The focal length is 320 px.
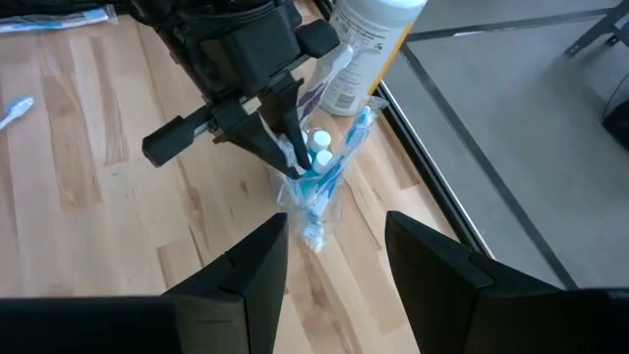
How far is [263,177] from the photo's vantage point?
1.513 ft

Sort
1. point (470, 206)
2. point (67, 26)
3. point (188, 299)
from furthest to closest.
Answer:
point (470, 206)
point (67, 26)
point (188, 299)

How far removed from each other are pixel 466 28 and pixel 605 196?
1397 mm

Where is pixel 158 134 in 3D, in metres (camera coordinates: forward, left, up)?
(0.214, 0.104, 0.027)

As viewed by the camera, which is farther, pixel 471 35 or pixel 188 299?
pixel 471 35

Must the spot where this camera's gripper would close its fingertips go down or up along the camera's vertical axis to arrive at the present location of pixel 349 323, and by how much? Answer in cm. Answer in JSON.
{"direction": "down", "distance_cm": 16.7}

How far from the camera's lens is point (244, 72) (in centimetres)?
21.6

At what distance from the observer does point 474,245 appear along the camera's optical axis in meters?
0.471

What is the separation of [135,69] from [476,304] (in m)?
0.562

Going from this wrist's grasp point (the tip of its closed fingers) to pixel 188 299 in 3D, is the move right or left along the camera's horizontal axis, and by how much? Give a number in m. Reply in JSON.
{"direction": "left", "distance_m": 0.025}

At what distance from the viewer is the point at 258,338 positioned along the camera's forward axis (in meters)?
0.070

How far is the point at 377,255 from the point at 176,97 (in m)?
0.379

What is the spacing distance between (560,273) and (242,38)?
75.85 inches

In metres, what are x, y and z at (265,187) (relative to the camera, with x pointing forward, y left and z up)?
(0.455, 0.067, -0.018)

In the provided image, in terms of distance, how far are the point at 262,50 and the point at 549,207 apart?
2.023 meters

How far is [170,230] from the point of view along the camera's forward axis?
1.308 ft

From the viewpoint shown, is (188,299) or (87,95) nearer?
(188,299)

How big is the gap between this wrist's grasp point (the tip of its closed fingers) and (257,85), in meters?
0.151

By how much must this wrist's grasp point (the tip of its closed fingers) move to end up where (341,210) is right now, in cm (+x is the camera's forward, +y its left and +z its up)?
(35.6, -3.1, -3.4)

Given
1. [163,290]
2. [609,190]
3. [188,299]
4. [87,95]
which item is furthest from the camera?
[609,190]

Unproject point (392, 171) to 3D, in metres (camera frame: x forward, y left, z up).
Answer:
(0.518, -0.129, 0.005)

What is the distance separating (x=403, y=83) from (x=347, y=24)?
1.581 metres

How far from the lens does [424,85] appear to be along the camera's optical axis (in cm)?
190.3

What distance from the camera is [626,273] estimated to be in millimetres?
1637

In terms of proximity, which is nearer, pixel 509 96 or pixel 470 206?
pixel 470 206

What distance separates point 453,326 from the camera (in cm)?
7.1

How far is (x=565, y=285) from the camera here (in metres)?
1.522
